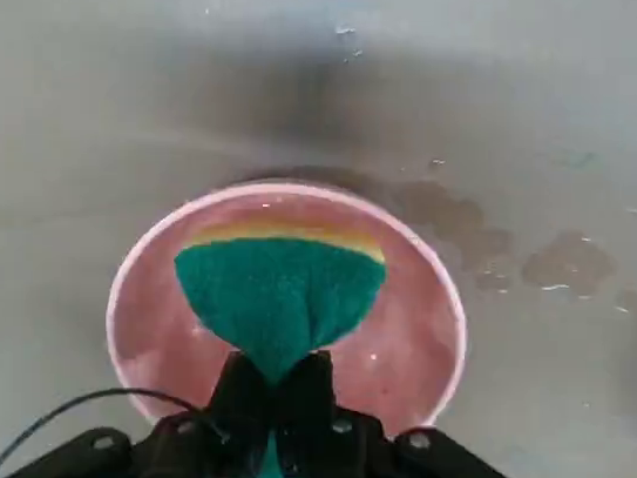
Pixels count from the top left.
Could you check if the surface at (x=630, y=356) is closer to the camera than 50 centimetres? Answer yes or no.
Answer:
yes
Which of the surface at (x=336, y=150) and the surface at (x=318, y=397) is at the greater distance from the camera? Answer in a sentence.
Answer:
Ranking the surface at (x=336, y=150) and the surface at (x=318, y=397) by depth, the farther comes out as the surface at (x=336, y=150).
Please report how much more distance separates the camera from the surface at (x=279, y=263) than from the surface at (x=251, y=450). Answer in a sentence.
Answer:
The difference in camera distance, the surface at (x=279, y=263) minus the surface at (x=251, y=450), is 3.3 centimetres.
